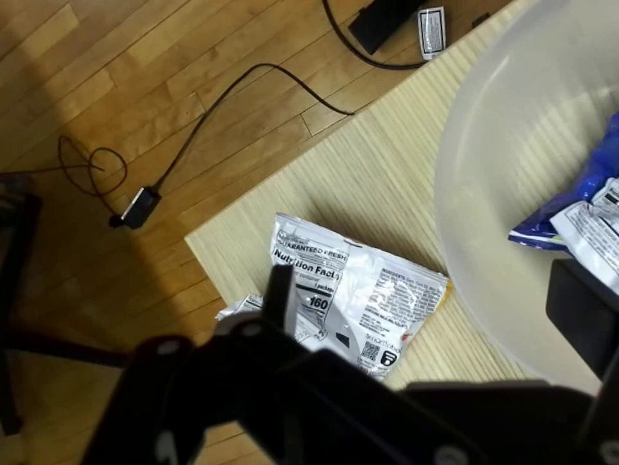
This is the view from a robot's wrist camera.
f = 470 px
(1) I'd like the distance from the camera to the bowl at (478, 194). (Unit: millimetres) Roughly is fine.
Solution: about 281mm
(2) the depth at the point at (81, 295) (millimetres)? Roughly is fine.
Solution: about 1353mm
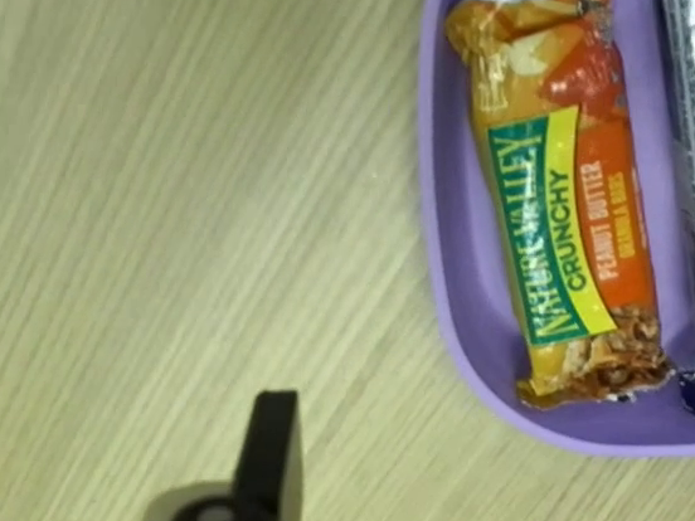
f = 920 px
(3) I'd like the distance from the camera to the orange-yellow granola bar at (570, 203). (Unit: millimetres) Roughly is fine.
Solution: about 257mm
(4) the depth at the point at (346, 277) (millimetres)? Roughly is fine.
Solution: about 289mm
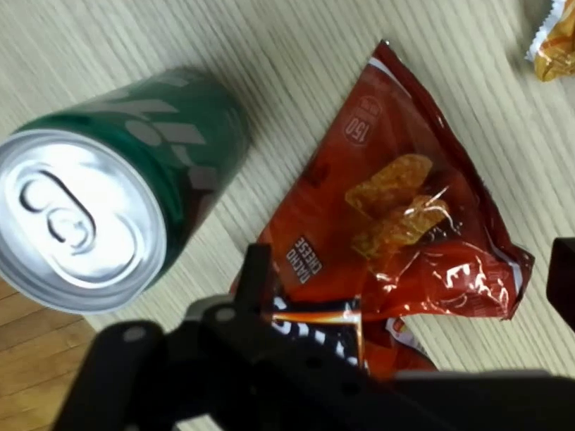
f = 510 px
(5) I'd like the distance from the camera to the red chip bag at (374, 198). (Unit: millimetres) Roughly is fine.
Solution: about 184mm
(6) the depth at the point at (411, 232) (millimetres)? Roughly is fine.
Solution: about 181mm
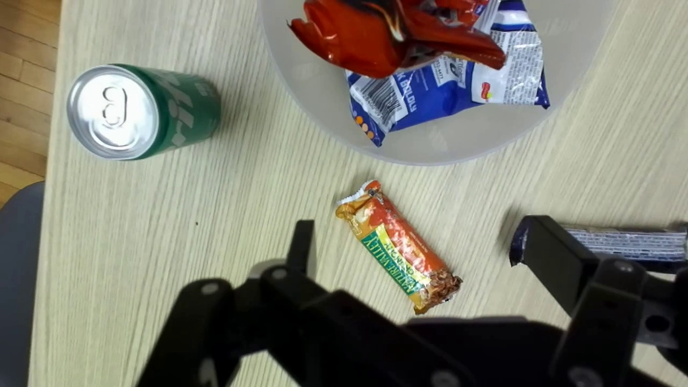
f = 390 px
(7) I'd like the distance from the camera to the crumpled red chip bag at (366, 42). (Unit: millimetres) Roughly is fine.
Solution: about 180mm
(8) the depth at the blue-and-white snack bag at (445, 97) (millimetres)? Roughly is fine.
Solution: about 278mm
